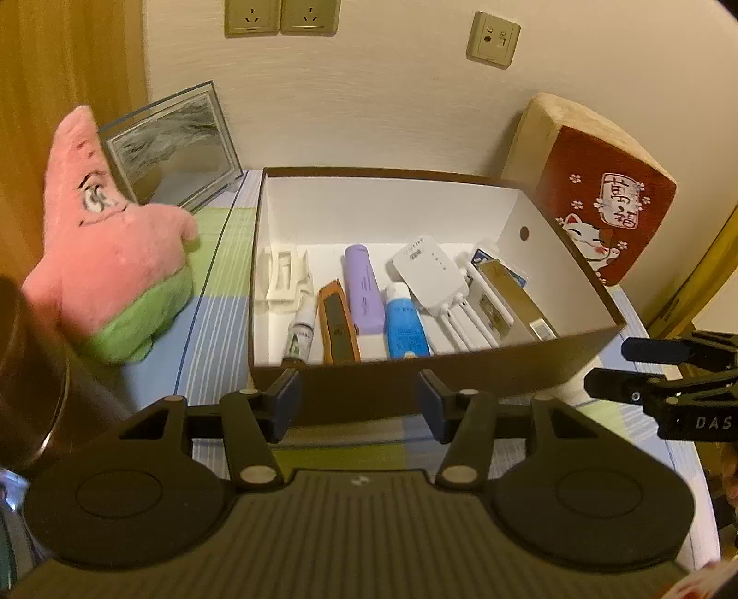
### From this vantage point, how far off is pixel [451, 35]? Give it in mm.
422

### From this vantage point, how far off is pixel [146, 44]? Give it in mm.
351

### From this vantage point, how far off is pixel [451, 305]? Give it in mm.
371

